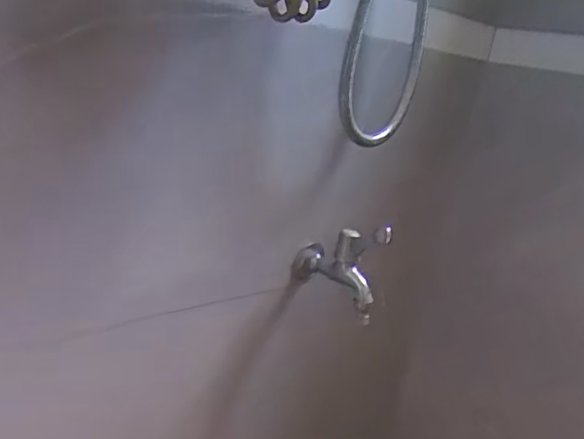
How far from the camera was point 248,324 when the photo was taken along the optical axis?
2.200 feet

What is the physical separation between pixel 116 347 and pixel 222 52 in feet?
0.962

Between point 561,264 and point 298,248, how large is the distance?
15.02 inches

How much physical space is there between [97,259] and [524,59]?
0.599m

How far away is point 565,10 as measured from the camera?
28.60 inches

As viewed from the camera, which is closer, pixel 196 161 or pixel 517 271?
pixel 196 161

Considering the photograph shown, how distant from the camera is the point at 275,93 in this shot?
0.587m

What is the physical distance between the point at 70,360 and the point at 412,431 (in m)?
0.615

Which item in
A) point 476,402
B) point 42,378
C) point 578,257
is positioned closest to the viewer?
point 42,378

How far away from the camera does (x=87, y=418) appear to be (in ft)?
1.787

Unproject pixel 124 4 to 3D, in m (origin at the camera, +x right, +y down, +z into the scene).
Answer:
(-0.128, -0.164, 0.437)

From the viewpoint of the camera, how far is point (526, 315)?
83.9 cm

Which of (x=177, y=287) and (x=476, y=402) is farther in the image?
(x=476, y=402)

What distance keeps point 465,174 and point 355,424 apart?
0.440 m

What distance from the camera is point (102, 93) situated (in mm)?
464

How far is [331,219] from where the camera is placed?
69.5 centimetres

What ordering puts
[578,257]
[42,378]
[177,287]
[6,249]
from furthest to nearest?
[578,257]
[177,287]
[42,378]
[6,249]

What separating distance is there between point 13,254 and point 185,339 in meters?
0.211

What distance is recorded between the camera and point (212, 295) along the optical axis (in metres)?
0.615

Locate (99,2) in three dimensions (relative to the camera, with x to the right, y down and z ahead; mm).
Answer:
(-144, -161, 426)

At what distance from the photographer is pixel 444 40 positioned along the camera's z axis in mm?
772

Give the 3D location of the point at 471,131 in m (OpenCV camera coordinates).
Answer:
(0.249, -0.122, 0.815)

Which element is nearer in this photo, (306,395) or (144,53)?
(144,53)
